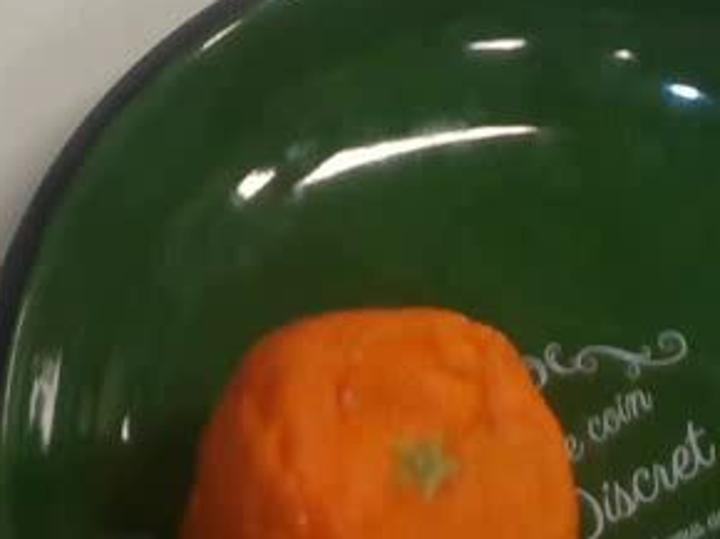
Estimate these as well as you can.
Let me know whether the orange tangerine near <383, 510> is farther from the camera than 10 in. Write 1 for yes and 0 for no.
0

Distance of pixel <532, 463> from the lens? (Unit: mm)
Roughly 226 mm.

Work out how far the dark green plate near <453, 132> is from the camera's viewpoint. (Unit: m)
Roughly 0.299 m.

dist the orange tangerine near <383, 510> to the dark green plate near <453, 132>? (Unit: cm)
Roughly 10.4 cm.

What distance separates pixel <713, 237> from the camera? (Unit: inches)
Roughly 11.8 in.

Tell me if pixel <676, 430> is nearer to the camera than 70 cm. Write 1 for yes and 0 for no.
1

